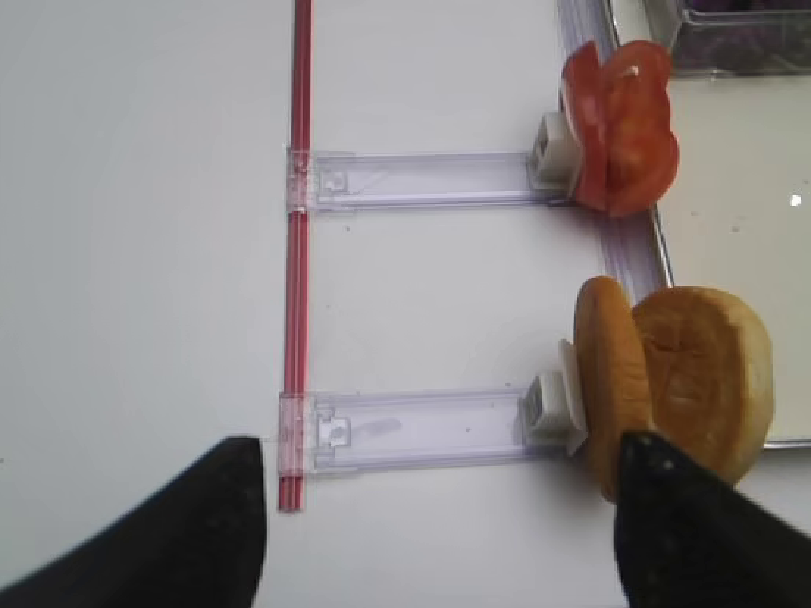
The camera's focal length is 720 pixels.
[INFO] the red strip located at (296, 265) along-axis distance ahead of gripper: 25.4 cm
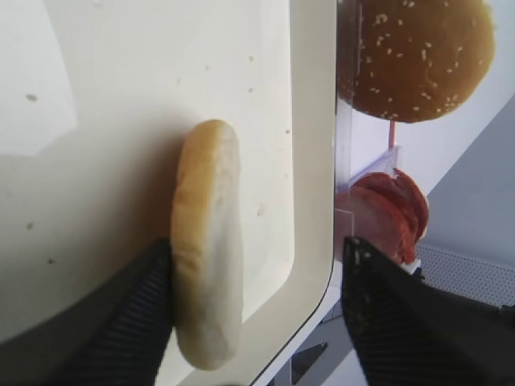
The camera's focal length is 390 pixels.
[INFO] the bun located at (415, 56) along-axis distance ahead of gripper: 11.3 cm
